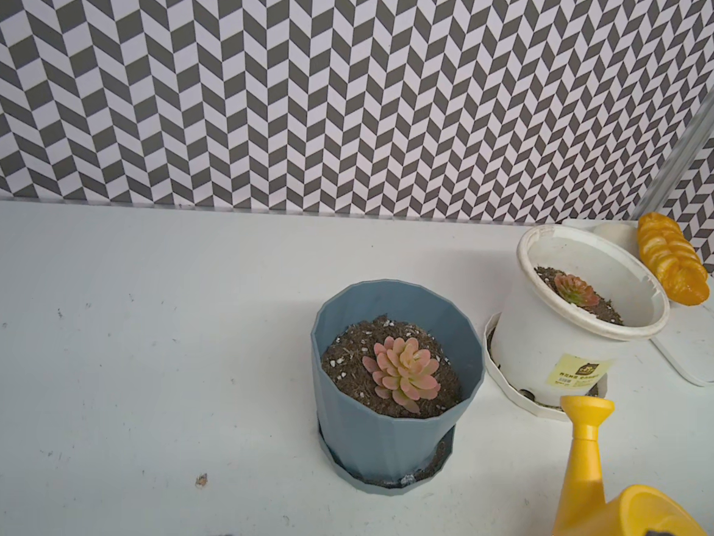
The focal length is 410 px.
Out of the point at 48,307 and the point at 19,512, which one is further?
the point at 48,307

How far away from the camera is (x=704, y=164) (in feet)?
2.459

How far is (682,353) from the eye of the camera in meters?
0.574

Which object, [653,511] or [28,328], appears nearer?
[653,511]

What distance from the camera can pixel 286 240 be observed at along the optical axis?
61.0 cm

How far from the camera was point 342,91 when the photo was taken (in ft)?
1.943

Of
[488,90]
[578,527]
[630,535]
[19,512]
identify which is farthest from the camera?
[488,90]

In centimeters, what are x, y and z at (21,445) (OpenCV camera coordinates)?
(-27.0, 13.7, 34.9)

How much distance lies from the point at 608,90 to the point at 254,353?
68.0 centimetres

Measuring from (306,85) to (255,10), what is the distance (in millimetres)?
95

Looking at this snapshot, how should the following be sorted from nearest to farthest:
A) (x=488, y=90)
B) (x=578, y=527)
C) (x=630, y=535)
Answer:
(x=630, y=535), (x=578, y=527), (x=488, y=90)

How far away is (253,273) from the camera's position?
550mm

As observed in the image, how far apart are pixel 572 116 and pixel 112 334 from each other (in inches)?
28.75

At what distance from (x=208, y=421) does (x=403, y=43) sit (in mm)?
495

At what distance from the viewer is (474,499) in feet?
1.196

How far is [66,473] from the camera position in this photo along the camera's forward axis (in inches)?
13.28

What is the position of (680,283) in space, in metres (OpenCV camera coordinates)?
(0.533, 0.024, 0.625)

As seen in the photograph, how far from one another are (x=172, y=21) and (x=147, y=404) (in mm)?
398

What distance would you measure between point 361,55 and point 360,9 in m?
0.049

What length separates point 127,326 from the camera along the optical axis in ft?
1.475

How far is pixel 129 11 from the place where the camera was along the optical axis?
0.499 m

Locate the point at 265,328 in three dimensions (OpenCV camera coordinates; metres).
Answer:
(-0.102, 0.068, 0.481)

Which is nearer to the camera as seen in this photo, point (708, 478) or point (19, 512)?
point (19, 512)
